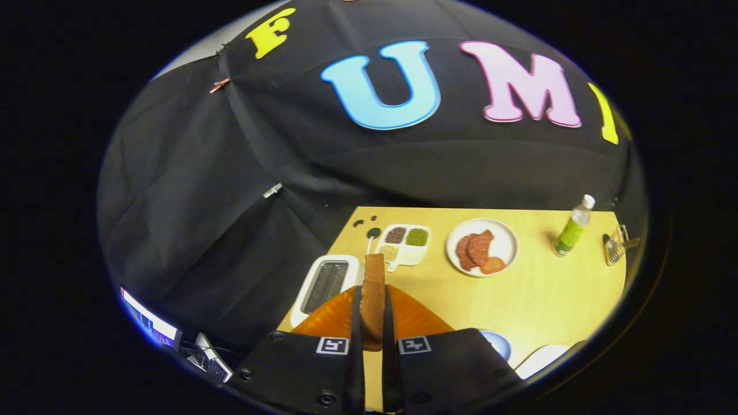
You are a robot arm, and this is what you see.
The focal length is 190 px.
From where the picture was taken, the point at 306,142 is about 680 mm away.
From where the picture was taken, the point at 366,214 is about 802 mm away.
From where the picture was taken, the small divided white tray near 403,259 is about 536 mm away.
From where the picture was taken, the white plate near 506,237 is about 458 mm away.
From where the picture was taken, the white toaster near 326,283 is about 367 mm away.
From where the picture was taken, the point at 503,95 is about 309 mm away.
In this photo, of the point at 259,191 and the point at 526,181, the more distant one is the point at 259,191.
The image puts the point at 482,155 at a depth of 490 mm.
